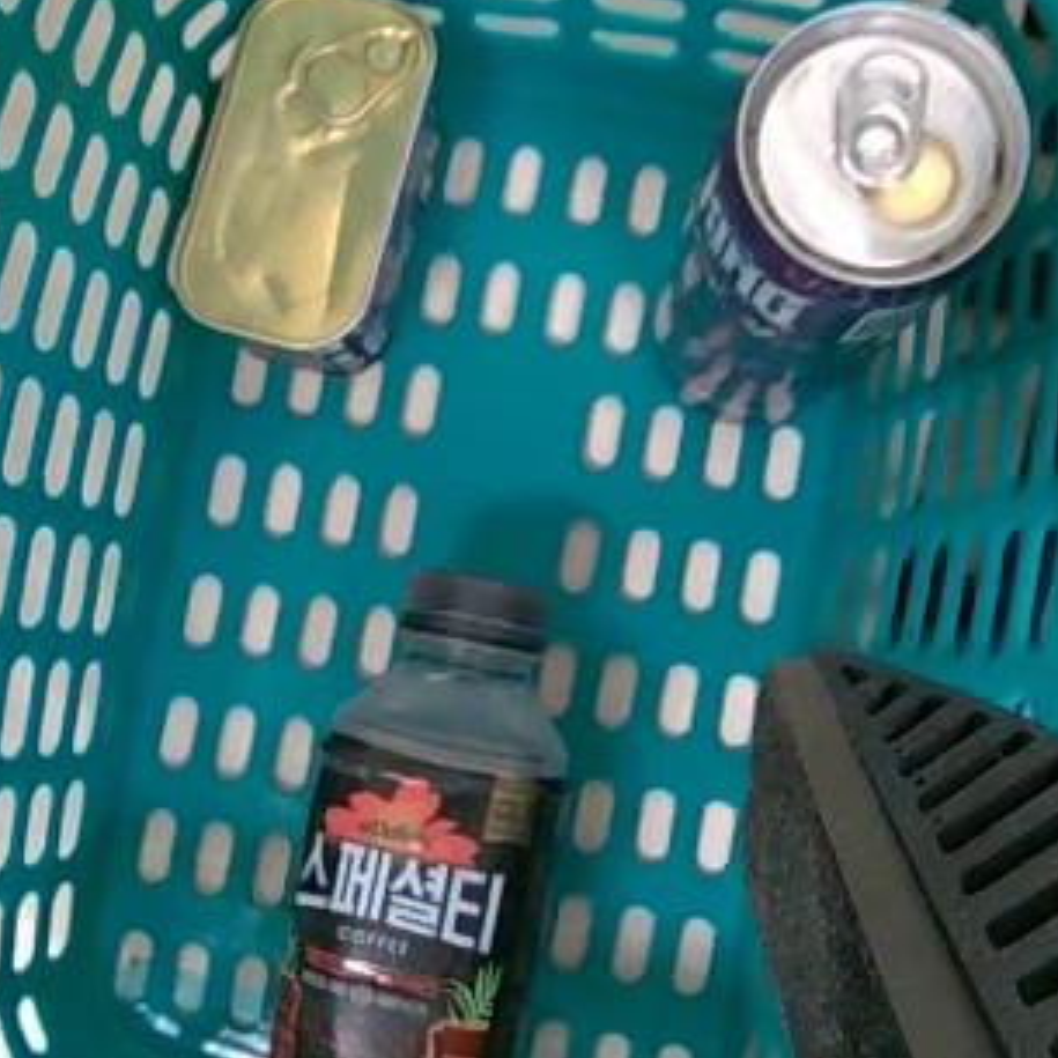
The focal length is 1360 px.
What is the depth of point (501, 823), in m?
0.333
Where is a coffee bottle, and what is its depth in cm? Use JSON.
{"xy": [421, 938], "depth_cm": 33.2}
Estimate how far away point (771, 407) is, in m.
0.374
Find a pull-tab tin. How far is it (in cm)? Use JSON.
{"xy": [313, 171], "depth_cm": 36.6}
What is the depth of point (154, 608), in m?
0.406
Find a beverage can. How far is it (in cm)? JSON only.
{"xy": [872, 168], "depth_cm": 25.4}
